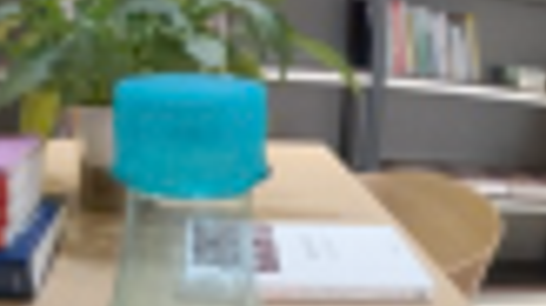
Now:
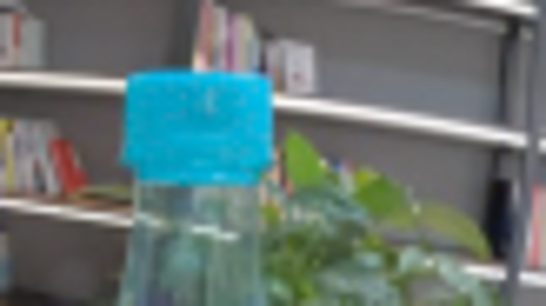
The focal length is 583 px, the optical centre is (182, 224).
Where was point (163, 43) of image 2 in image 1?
out of view
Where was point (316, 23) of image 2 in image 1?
out of view
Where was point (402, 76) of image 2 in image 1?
out of view
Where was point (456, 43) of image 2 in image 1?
out of view
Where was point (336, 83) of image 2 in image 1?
out of view
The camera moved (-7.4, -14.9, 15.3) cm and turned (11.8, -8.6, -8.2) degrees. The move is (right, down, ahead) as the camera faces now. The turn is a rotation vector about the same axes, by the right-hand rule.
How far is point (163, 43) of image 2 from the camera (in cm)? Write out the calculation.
Same point in image 1: out of view, so can't triangulate
Estimated depth ≈ 200.7 cm
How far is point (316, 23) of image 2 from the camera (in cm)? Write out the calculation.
Same point in image 1: out of view, so can't triangulate
Estimated depth ≈ 189.9 cm
